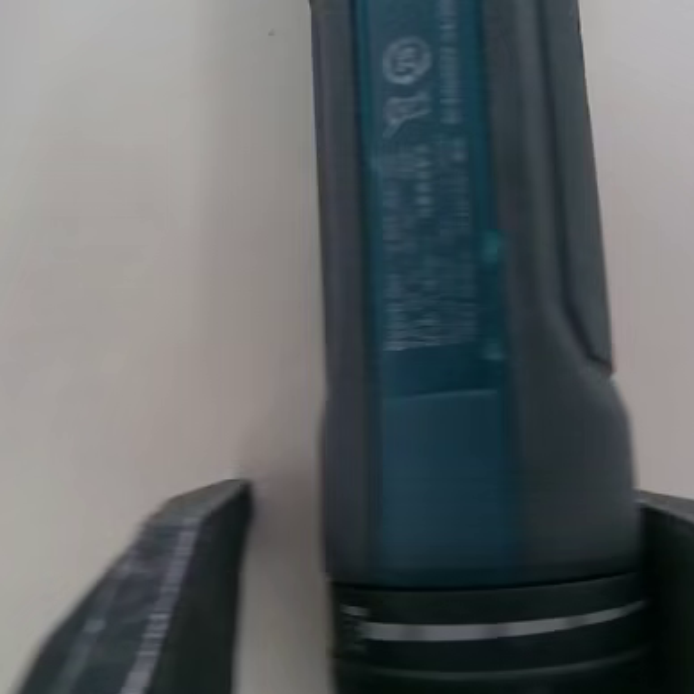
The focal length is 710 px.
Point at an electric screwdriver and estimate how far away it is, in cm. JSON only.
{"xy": [483, 541], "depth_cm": 7.0}
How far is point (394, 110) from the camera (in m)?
0.074
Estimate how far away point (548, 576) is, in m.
0.070
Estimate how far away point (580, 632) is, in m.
0.070
